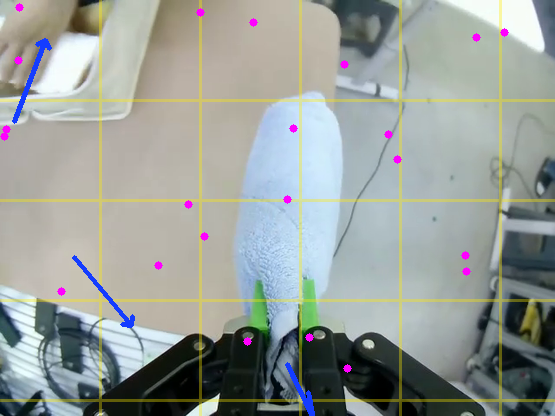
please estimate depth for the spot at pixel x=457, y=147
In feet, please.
About 4.9 feet
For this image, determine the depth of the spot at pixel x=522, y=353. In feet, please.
About 3.8 feet
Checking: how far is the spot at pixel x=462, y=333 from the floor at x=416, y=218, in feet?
About 2.6 feet
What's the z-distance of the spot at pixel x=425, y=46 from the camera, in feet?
About 4.8 feet
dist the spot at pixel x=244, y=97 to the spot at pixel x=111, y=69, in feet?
About 0.7 feet
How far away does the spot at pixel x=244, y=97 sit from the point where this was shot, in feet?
About 1.6 feet
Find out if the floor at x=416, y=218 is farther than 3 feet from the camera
Yes
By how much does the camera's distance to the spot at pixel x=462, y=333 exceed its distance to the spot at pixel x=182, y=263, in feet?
About 3.5 feet
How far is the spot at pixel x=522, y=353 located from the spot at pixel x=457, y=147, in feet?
About 3.8 feet
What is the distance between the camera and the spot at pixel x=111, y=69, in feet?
About 1.2 feet
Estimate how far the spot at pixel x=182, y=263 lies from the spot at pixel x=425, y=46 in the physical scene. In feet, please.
About 5.6 feet
